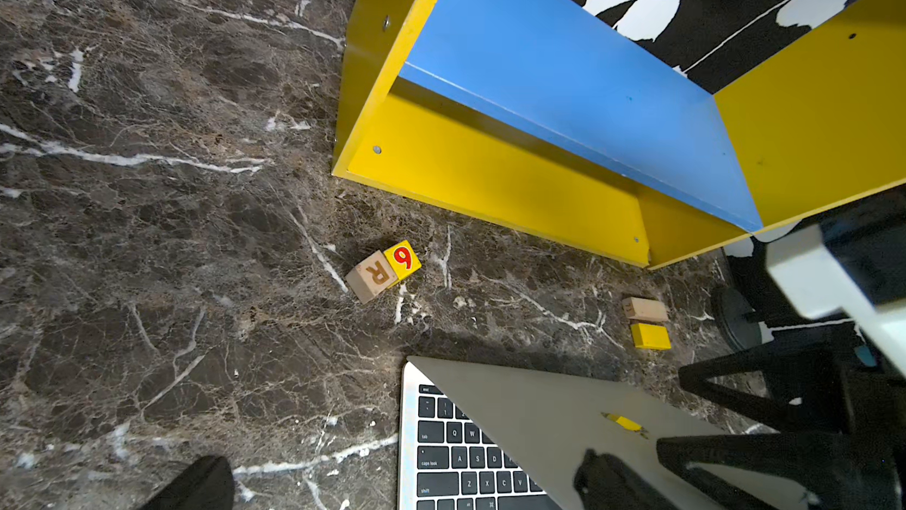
Question: How far must you still advance to be level with the lettered block near <373, 276> in centimeters? No need to be exact. Number only.
Answer: 21

Question: Does the lettered block near <373, 276> appear on the right-hand side relative to the gripper?
Answer: no

